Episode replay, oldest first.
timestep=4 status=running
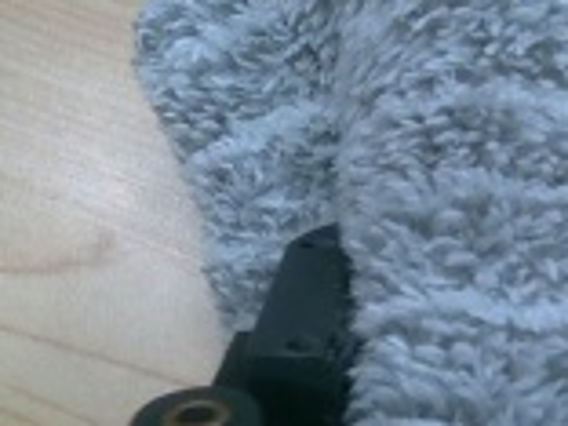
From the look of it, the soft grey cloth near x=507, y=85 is 76 millimetres from the camera.
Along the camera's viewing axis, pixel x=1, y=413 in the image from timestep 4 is 127 millimetres out.
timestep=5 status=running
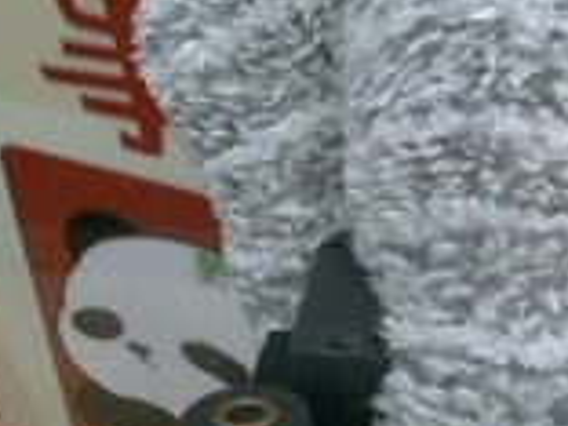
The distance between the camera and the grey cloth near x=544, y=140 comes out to 76 millimetres.
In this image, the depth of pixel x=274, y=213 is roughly 106 millimetres.
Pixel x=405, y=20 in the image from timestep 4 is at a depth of 81 millimetres.
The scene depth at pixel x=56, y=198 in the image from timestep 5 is 199 millimetres.
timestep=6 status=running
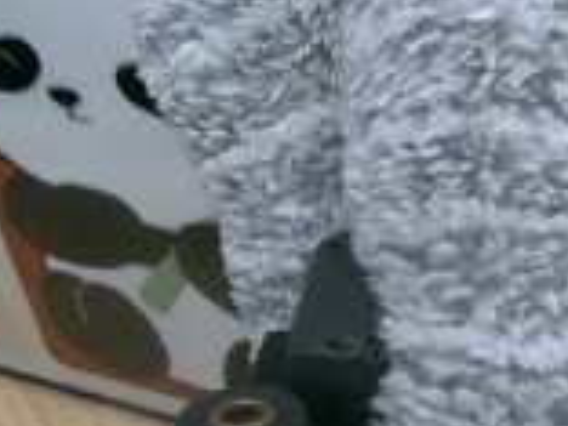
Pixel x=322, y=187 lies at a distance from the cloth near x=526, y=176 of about 32 millimetres.
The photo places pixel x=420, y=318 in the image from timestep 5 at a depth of 77 millimetres.
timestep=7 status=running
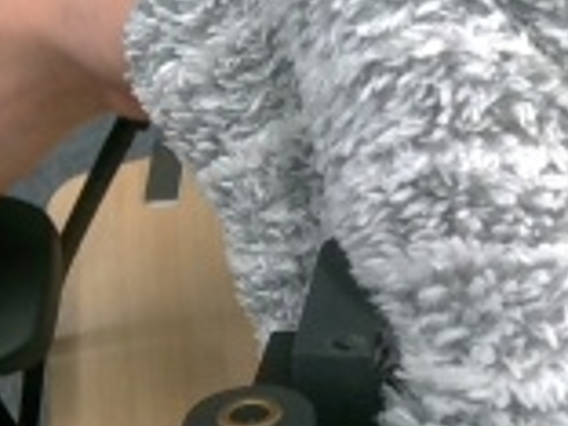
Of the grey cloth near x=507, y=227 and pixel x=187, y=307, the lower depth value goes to the grey cloth near x=507, y=227.
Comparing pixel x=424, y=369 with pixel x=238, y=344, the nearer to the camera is pixel x=424, y=369.
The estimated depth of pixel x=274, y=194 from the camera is 110 millimetres.
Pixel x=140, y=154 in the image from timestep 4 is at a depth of 141 millimetres.
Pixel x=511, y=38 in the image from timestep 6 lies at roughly 79 millimetres from the camera.
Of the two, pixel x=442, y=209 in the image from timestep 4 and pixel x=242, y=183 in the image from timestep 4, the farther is pixel x=242, y=183 in the image from timestep 4.
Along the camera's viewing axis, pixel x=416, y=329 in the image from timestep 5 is 77 millimetres out.
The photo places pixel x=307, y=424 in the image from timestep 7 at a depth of 72 millimetres.
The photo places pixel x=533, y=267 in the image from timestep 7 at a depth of 78 millimetres.
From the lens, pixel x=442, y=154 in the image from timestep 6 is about 80 millimetres away.
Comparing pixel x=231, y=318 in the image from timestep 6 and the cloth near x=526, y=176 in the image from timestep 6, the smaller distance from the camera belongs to the cloth near x=526, y=176 in the image from timestep 6.
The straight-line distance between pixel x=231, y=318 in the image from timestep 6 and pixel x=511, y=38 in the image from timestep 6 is 137 millimetres.
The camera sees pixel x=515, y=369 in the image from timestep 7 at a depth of 76 millimetres.
